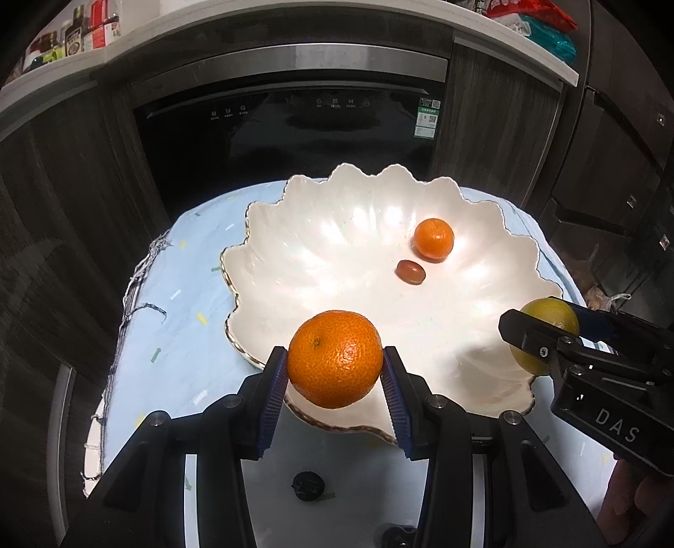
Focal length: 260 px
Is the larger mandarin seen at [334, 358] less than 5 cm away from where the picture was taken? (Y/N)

N

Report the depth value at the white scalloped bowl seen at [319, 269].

approx. 25.0 cm

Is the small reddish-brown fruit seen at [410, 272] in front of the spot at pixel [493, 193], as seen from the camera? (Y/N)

Y

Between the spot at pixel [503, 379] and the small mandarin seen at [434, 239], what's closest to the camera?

the spot at pixel [503, 379]

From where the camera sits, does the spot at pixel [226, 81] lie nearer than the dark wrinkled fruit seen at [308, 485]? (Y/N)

N

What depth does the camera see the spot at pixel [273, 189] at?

approx. 35.8 cm

